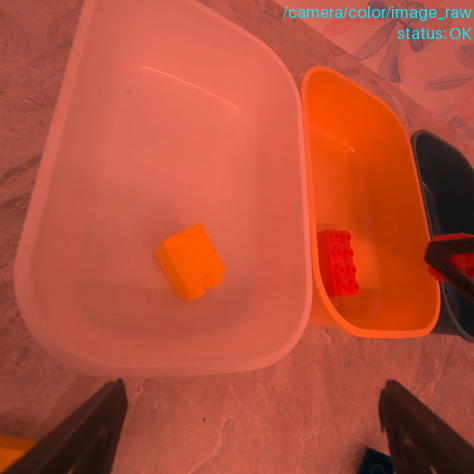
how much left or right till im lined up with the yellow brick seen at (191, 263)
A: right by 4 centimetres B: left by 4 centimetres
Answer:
B
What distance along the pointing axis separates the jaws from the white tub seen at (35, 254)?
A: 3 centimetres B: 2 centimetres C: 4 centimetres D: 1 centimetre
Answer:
C
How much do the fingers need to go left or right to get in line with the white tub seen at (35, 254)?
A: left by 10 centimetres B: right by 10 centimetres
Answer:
A
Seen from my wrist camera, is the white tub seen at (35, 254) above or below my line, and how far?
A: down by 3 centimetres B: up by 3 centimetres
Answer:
B
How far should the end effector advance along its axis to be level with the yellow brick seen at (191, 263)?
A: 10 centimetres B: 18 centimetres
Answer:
A
